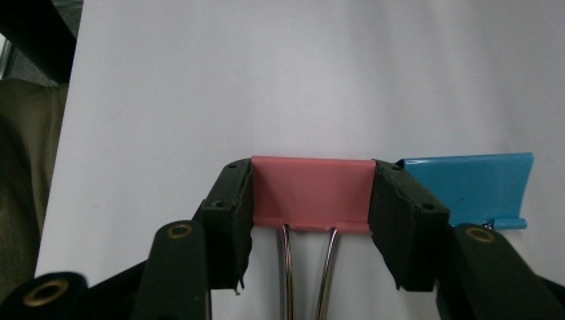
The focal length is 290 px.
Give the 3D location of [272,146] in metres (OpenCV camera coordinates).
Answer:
(-0.004, -0.006, 0.118)

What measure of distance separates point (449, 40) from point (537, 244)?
0.089 meters

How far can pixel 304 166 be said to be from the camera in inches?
3.45

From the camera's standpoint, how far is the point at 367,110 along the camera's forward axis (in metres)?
0.121

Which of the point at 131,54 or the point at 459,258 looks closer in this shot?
the point at 459,258

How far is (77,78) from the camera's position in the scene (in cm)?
13.3

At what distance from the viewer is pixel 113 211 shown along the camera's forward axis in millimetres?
114

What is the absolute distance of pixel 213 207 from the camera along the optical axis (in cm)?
6.7

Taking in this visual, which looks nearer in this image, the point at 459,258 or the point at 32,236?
the point at 459,258

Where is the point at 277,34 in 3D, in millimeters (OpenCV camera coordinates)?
(-2, -59, 134)

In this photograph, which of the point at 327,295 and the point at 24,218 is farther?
the point at 24,218

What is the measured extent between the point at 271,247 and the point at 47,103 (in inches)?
9.76

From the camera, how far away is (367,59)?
128 mm

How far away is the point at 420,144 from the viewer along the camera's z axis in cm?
11.5

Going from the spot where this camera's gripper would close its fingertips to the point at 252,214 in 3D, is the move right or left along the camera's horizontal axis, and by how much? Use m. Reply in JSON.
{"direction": "left", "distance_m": 0.018}

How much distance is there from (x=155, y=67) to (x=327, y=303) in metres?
0.122

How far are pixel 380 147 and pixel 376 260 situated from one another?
0.142ft

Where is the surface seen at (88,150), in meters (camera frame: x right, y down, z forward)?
(-0.082, -0.005, 0.122)

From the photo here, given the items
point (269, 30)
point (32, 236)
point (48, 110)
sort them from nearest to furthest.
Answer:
point (269, 30)
point (32, 236)
point (48, 110)

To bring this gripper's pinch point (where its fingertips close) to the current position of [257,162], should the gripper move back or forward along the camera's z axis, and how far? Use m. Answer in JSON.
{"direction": "back", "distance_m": 0.023}

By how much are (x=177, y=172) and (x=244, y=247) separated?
0.174ft

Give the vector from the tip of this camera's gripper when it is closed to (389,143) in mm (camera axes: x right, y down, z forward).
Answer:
(34, -15, 3)

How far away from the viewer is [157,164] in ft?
0.388

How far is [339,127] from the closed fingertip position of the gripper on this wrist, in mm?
27

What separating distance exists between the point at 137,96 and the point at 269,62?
61 millimetres

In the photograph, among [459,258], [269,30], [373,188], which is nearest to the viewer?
[459,258]

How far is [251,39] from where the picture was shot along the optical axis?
13.4 cm
